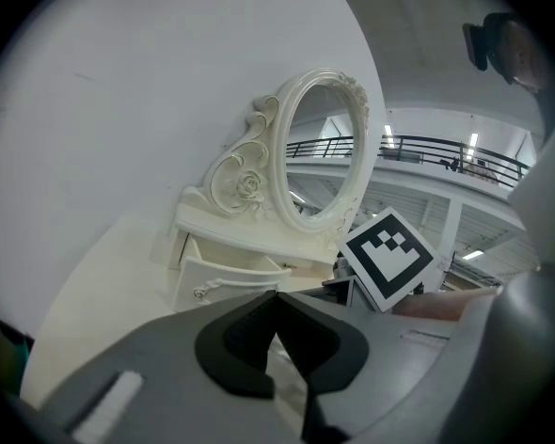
**Question:** what's the real distance the point at 157,182 to the point at 388,197
**Answer:** around 443.6 cm

**Question:** What margin of depth does the point at 388,197 have over the point at 276,152?
**Answer:** around 289.4 cm

**Question:** For this image, is the camera closer to the point at 187,227 or not, when compared with the point at 157,182?
**Answer:** yes

**Question:** From where this photo was taken, how far away is the point at 282,148?
**Answer:** around 34.7 cm

**Question:** Find the depth of the point at 174,162.
**Answer:** around 25.3 cm

**Question:** Report the depth value at the point at 369,160.
**Answer:** around 73.1 cm

